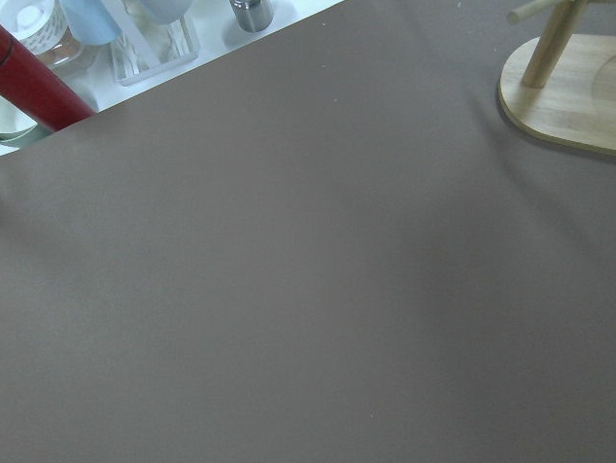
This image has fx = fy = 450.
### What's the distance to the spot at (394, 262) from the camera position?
The spot at (394, 262) sits about 45.4 cm away.

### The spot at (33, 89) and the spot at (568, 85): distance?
The distance is about 62.1 cm.

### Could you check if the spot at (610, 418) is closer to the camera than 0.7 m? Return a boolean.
true

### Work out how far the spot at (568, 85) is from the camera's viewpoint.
Close to 47.5 cm.

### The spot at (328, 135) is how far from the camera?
Looks like 51.1 cm.

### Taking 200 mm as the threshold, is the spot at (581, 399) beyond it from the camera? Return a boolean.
true

